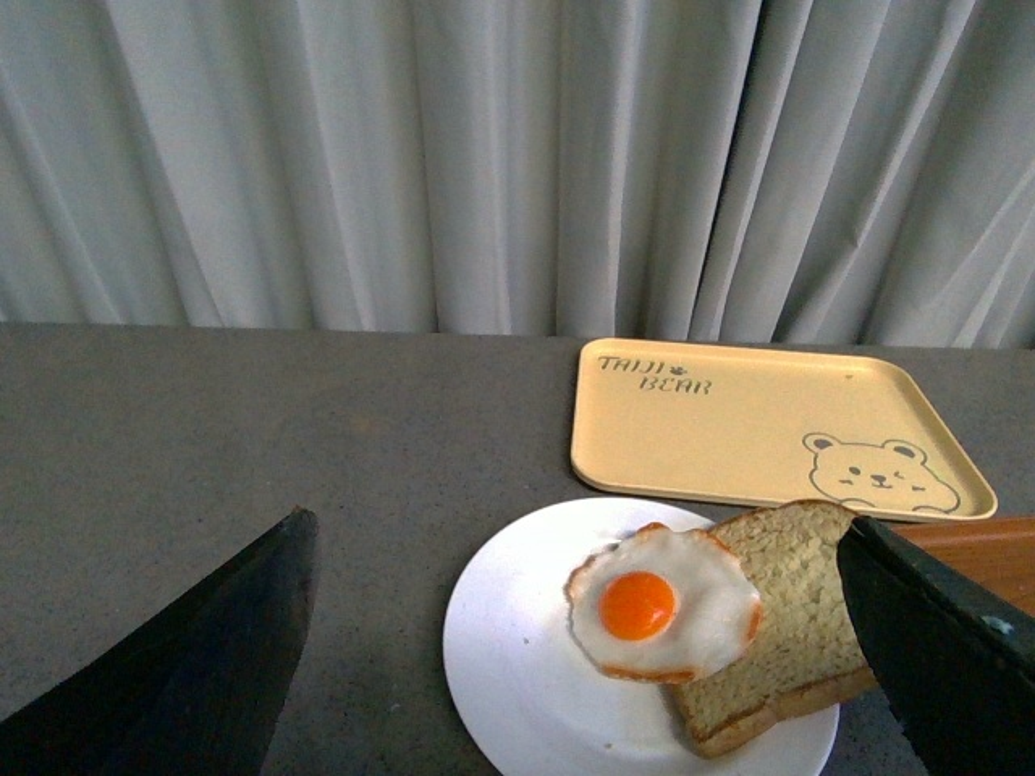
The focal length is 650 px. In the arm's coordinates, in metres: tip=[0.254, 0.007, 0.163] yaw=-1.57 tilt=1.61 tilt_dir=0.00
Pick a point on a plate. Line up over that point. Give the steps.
Plate: pixel (537, 707)
Going straight down, the gripper lands: below the image
Offset right in the image ≈ 0.009 m
Offset up in the image ≈ 0.136 m
Image right, in the arm's axes = (cos(yaw), sin(yaw)) = (cos(-1.57), sin(-1.57)) = (0.001, -1.000)
Image up, in the arm's axes = (-sin(yaw), cos(yaw)) = (1.000, 0.001)
Move = offset right × image right + offset up × image up = 0.009 × (0.001, -1.000) + 0.136 × (1.000, 0.001) = (0.136, -0.009) m
Goal = tip + move = (0.254, 0.007) + (0.136, -0.009) = (0.390, -0.002) m
Distance to move = √(0.136² + (-0.009)²) = 0.136 m
Lined up before the move (within 0.02 m)? 0.136 ≥ 0.02, so no
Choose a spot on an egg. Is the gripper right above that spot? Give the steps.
Egg: pixel (667, 607)
Going straight down, the gripper lands: below the image
Offset right in the image ≈ 0.075 m
Offset up in the image ≈ 0.163 m
Image right, in the arm's axes = (cos(yaw), sin(yaw)) = (cos(-1.57), sin(-1.57)) = (0.001, -1.000)
Image up, in the arm's axes = (-sin(yaw), cos(yaw)) = (1.000, 0.001)
Move = offset right × image right + offset up × image up = 0.075 × (0.001, -1.000) + 0.163 × (1.000, 0.001) = (0.163, -0.075) m
Goal = tip + move = (0.254, 0.007) + (0.163, -0.075) = (0.417, -0.068) m
Distance to move = √(0.163² + (-0.075)²) = 0.179 m
Lined up (within 0.02 m)? 0.179 ≥ 0.02, so no
